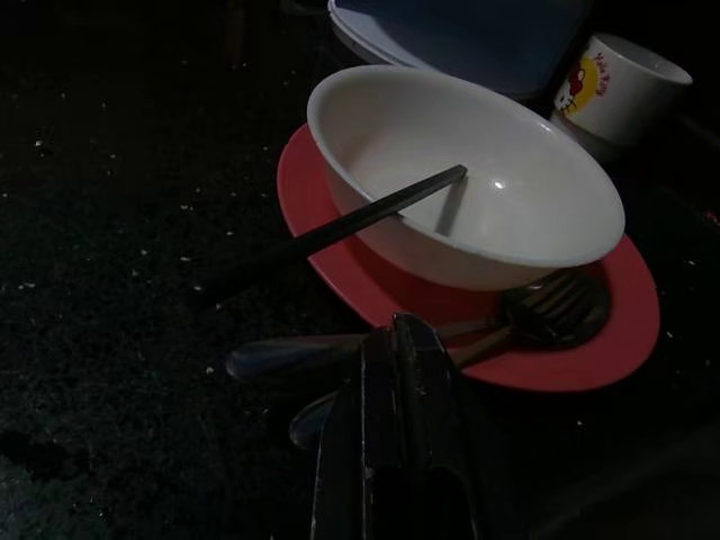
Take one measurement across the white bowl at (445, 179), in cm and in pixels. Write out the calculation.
Actual size ≈ 13.3 cm
Endpoints: (309, 116), (606, 253)
Size in pixels = √((606 − 309)² + (253 − 116)²) = 327 px
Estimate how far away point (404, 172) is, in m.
0.258
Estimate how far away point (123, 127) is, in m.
0.232
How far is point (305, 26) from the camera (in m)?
0.422
